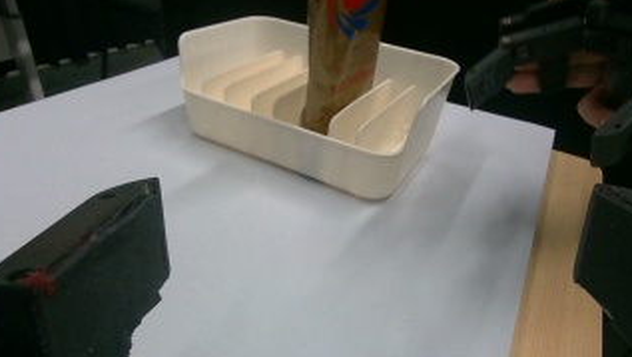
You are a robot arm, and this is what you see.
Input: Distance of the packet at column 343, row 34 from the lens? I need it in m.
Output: Roughly 0.325 m
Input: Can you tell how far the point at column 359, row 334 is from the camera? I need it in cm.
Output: Roughly 24.8 cm
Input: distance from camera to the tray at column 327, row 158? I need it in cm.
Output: Roughly 35.0 cm
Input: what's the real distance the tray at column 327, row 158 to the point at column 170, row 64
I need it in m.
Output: Roughly 0.351 m
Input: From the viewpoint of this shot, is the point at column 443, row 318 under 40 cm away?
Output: Yes
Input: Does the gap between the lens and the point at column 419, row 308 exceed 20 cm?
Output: Yes
